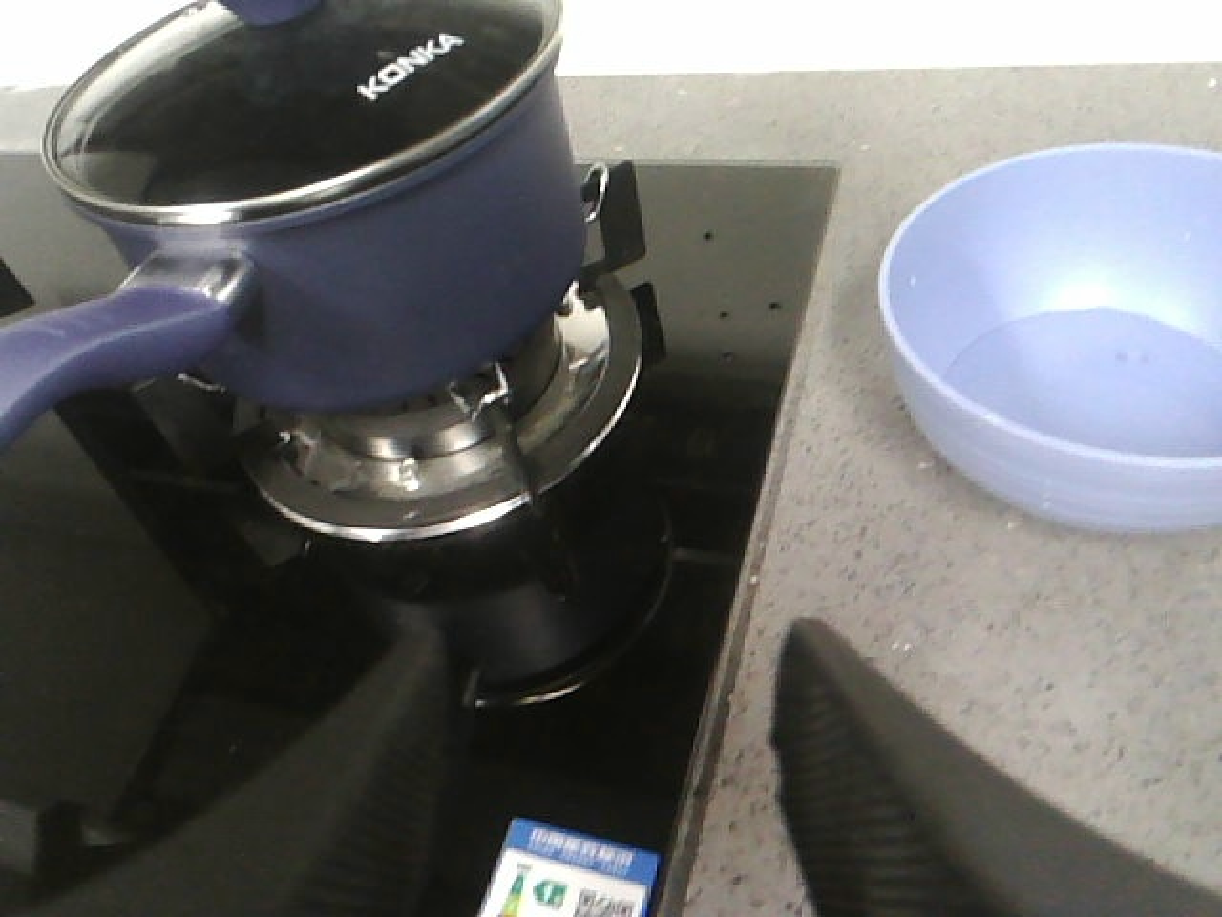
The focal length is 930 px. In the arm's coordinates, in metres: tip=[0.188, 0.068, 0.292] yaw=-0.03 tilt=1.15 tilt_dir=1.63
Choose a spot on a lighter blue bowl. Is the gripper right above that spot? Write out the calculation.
Lighter blue bowl: pixel (1051, 287)
Going straight down, the gripper lands: below the image
Gap right in the image ~ 0.141 m
Gap up in the image ~ 0.225 m
Image right, in the arm's axes = (cos(yaw), sin(yaw)) = (cos(-0.03), sin(-0.03)) = (1.000, -0.030)
Image up, in the arm's axes = (-sin(yaw), cos(yaw)) = (0.030, 1.000)
Move = gap right * image right + gap up * image up = 0.141 * (1.000, -0.030) + 0.225 * (0.030, 1.000) = (0.148, 0.221) m
Goal = tip + move = (0.188, 0.068) + (0.148, 0.221) = (0.336, 0.289) m
Length of the move = sqrt(0.148**2 + 0.221**2) = 0.266 m
Lined up (within 0.02 m)? 0.266 >= 0.02, so no
